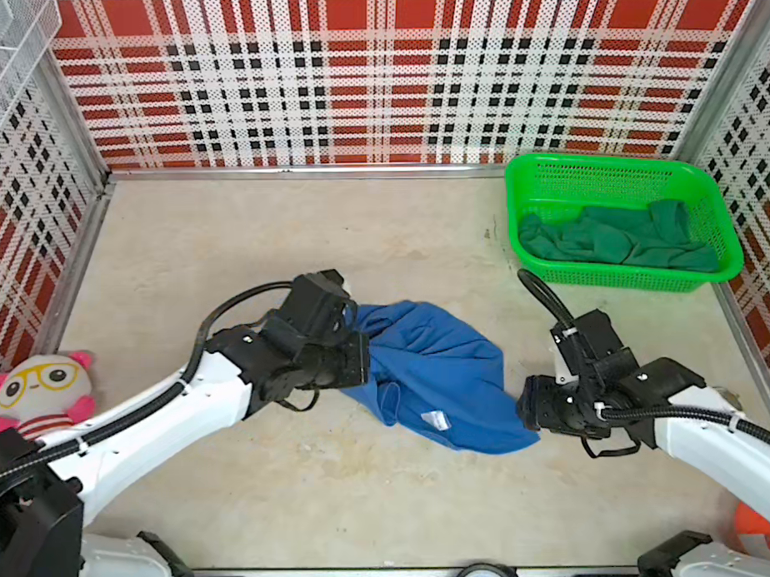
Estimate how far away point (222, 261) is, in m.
1.101
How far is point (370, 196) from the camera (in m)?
1.209
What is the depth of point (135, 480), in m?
0.491
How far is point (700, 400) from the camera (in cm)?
57.1
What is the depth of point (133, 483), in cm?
49.0
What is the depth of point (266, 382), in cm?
58.6
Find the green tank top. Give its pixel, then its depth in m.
(657, 236), 1.109 m
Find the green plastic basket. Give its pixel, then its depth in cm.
(622, 224), 114.7 cm
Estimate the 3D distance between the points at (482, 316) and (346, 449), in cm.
32.2
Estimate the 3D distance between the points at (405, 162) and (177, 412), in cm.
85.2
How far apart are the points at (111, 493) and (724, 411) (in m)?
0.525
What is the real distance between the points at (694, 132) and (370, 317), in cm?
72.6
